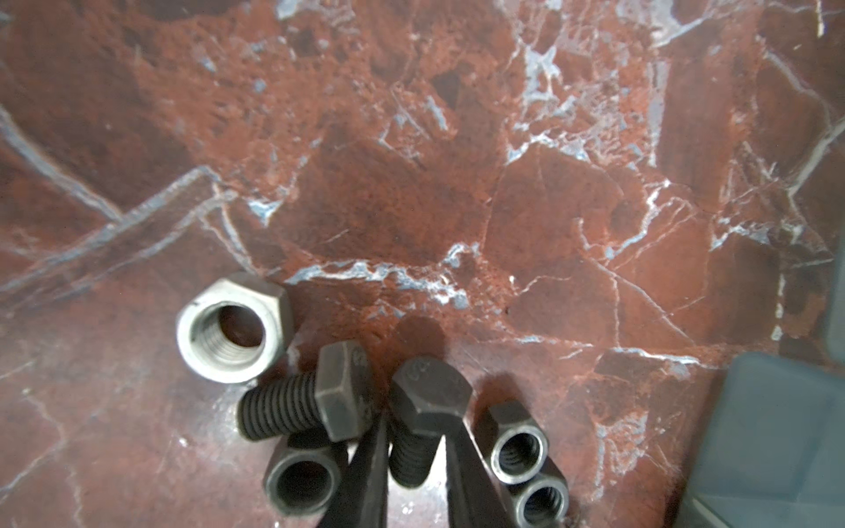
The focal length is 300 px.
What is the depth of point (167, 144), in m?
0.075
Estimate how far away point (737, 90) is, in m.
0.104
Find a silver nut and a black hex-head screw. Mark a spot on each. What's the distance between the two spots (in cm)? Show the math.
Silver nut: pixel (224, 361), depth ≈ 7.6 cm
Black hex-head screw: pixel (429, 397), depth ≈ 7.9 cm
Difference across the image ≈ 5.4 cm
Depth difference = 7.9 - 7.6 = 0.3 cm
Distance = √(difference across the image² + depth difference²) = √(5.4² + 0.3²) = 5.4 cm
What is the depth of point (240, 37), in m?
0.074
